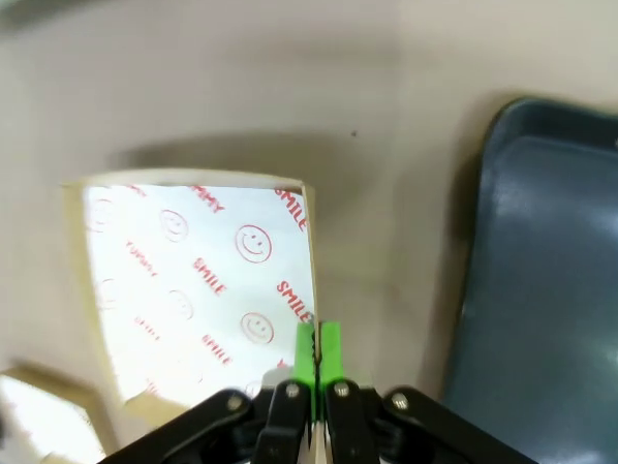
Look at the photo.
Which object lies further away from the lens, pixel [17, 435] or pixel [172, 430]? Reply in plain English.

Pixel [17, 435], it's more distant.

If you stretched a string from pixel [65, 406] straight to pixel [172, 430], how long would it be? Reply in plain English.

The distance is about 26.6 cm.

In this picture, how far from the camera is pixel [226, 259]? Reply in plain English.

It's about 16.0 cm away.

